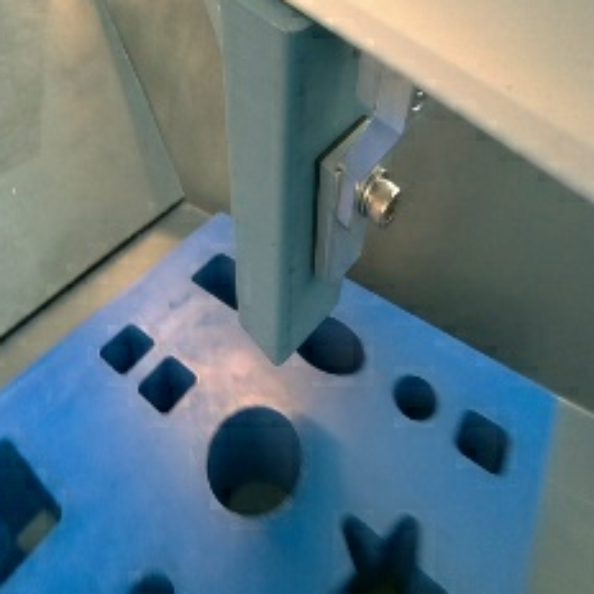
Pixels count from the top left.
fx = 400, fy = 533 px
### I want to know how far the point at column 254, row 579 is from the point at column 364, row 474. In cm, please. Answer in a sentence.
The real-world distance between the point at column 254, row 579 and the point at column 364, row 474 is approximately 5.6 cm.

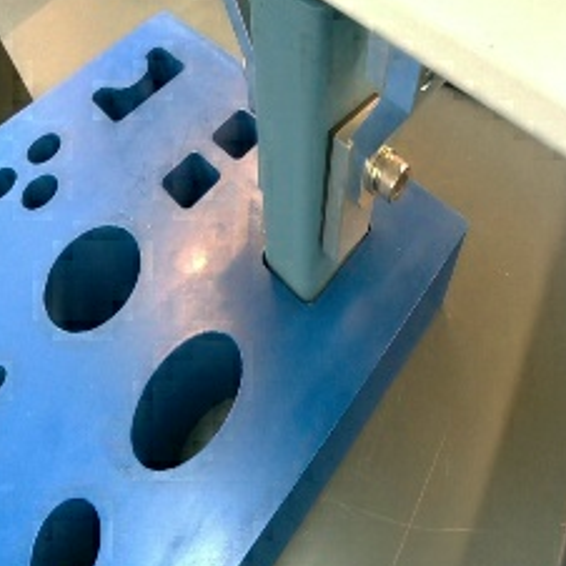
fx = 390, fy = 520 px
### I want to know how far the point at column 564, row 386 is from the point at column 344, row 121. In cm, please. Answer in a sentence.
The real-world distance between the point at column 564, row 386 and the point at column 344, row 121 is approximately 14.7 cm.

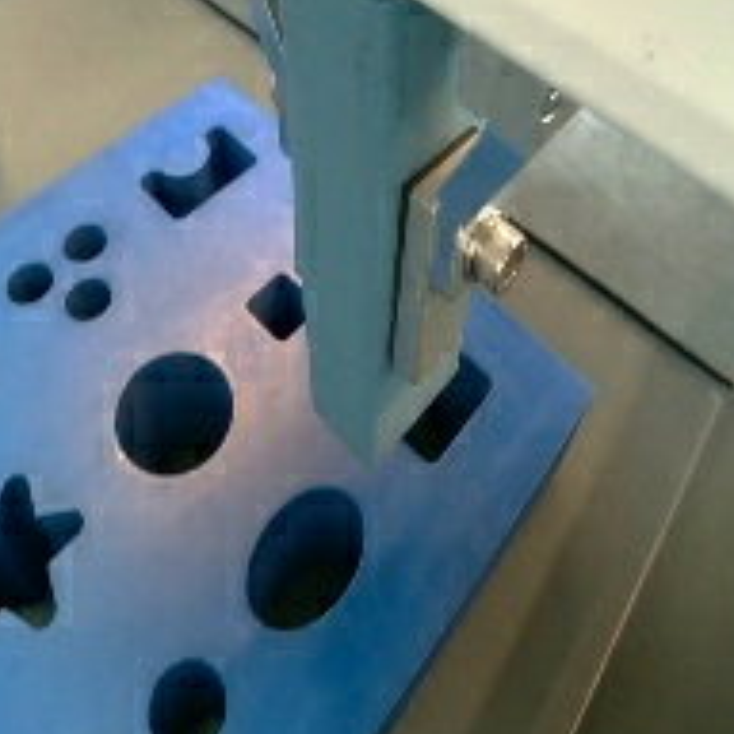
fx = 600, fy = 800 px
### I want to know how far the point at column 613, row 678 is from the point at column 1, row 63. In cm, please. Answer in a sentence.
The real-world distance between the point at column 613, row 678 and the point at column 1, row 63 is approximately 45.5 cm.

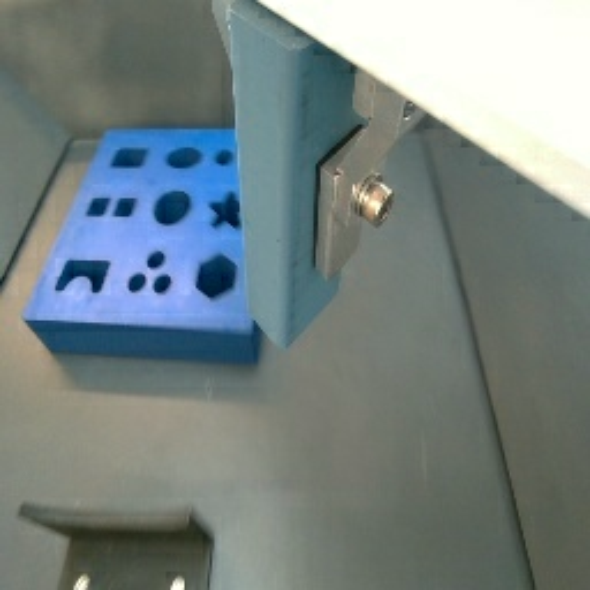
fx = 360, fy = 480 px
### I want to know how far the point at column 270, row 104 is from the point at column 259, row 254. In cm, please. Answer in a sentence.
The real-world distance between the point at column 270, row 104 and the point at column 259, row 254 is approximately 4.6 cm.

